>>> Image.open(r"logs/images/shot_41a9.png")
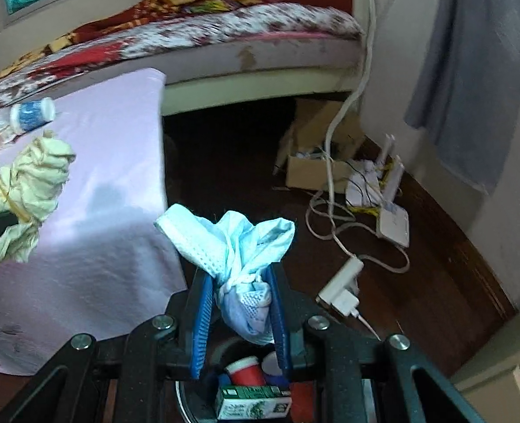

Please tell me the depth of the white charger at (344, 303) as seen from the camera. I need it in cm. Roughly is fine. 56
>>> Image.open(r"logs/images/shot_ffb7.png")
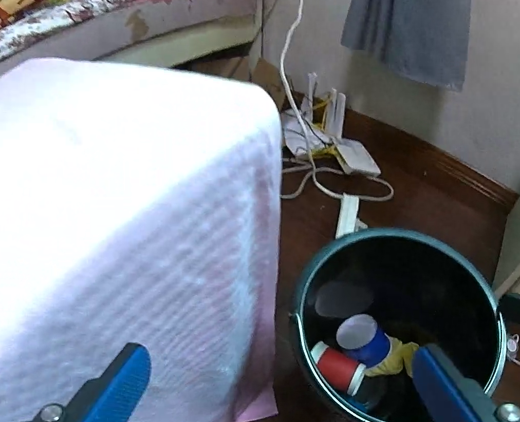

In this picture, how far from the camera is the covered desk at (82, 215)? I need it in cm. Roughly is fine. 11
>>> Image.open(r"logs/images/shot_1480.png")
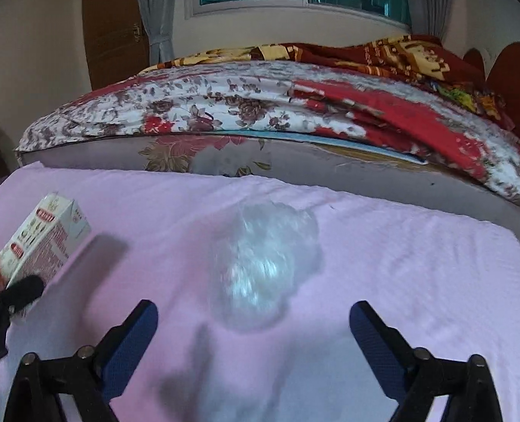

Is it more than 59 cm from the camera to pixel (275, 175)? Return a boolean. false
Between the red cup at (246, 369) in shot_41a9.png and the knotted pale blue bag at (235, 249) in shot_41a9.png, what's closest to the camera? knotted pale blue bag
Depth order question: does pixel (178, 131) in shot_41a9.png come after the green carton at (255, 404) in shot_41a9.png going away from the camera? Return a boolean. true
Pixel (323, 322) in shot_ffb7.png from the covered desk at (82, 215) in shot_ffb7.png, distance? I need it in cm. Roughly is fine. 39
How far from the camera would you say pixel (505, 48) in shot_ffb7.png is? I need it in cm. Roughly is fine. 51
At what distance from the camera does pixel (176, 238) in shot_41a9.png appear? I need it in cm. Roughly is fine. 11
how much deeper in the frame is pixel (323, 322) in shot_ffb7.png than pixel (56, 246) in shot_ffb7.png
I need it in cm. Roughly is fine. 33
